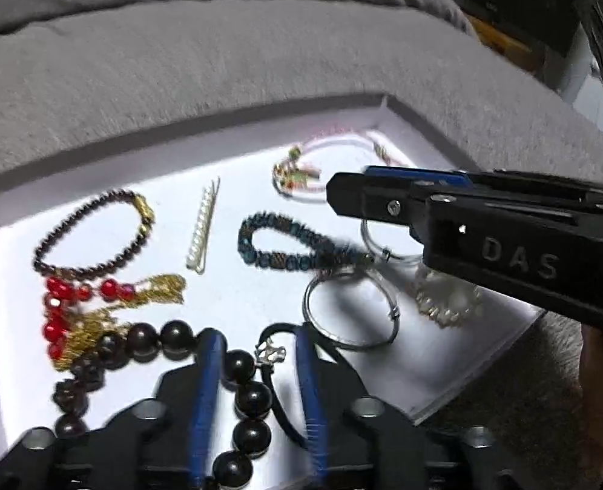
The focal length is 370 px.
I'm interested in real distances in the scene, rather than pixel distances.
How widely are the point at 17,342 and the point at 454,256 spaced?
0.177 metres

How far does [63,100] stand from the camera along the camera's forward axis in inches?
10.19

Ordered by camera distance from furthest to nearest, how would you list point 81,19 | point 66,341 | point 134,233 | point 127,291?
point 81,19
point 134,233
point 127,291
point 66,341

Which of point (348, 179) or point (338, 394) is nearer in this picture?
point (338, 394)

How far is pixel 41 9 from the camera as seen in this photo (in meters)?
0.382

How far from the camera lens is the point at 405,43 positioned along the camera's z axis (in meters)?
0.494

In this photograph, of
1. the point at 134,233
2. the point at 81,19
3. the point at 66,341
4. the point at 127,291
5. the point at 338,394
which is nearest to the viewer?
the point at 338,394

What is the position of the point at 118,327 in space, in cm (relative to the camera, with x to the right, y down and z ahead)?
(-7.9, 3.7, 14.7)

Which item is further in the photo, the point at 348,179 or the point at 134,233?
the point at 134,233

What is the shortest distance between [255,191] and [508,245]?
6.57 inches

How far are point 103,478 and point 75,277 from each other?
0.132 meters

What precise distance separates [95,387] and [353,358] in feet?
0.368

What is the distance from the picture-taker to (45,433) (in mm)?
60

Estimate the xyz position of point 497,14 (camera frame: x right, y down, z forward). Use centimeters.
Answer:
(79.9, -89.0, 111.4)

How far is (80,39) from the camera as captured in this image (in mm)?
351

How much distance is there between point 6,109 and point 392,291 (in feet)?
1.135

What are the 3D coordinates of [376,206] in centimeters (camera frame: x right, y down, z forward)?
(2.7, -1.4, 13.4)

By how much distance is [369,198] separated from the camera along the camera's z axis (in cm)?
13.5

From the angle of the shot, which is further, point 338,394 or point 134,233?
point 134,233

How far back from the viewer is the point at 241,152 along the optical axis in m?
0.233

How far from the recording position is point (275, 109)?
22.7 cm

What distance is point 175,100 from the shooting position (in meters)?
0.277
